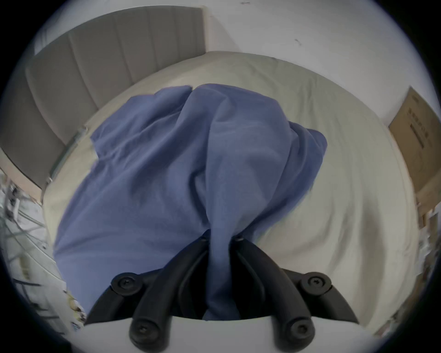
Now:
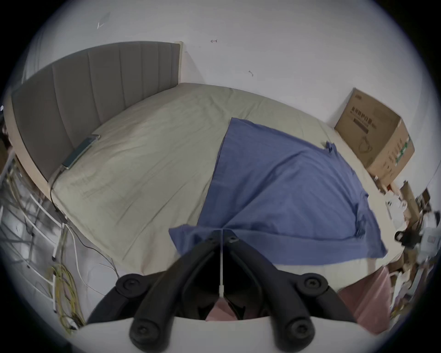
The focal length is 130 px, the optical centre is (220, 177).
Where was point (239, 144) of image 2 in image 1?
[319, 155]
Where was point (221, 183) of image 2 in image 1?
hidden
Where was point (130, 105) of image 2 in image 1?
[138, 79]
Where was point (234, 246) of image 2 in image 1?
on the gripper
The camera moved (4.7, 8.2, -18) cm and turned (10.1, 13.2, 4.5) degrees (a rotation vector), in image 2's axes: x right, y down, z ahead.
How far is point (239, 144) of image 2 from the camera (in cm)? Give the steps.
Match in image 1: (319, 155)
Lens distortion: too large to triangulate
Estimated depth: about 36.0 cm
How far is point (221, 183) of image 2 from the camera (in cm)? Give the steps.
Match in image 1: hidden, so can't triangulate
Estimated depth: about 25.9 cm
